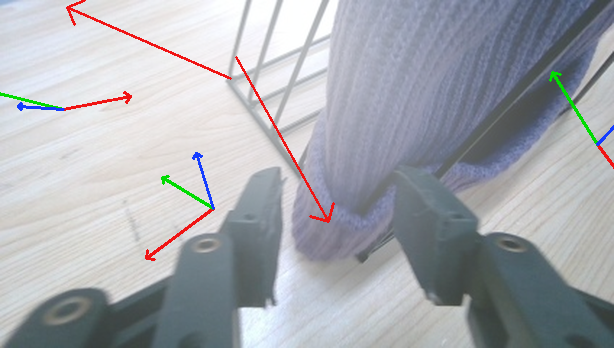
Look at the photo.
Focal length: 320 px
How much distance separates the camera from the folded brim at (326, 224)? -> 12.2 cm
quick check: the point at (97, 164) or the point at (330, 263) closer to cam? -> the point at (330, 263)
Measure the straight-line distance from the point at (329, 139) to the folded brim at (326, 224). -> 3.3 cm
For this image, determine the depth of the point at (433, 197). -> 7.9 cm
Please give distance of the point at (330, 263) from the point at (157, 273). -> 9.2 cm
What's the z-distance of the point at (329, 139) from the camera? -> 11.0 cm
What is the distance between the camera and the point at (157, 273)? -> 16.6 cm
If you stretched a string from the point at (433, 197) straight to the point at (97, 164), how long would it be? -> 20.6 cm
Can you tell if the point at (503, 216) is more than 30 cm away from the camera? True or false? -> false
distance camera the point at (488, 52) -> 10.0 cm
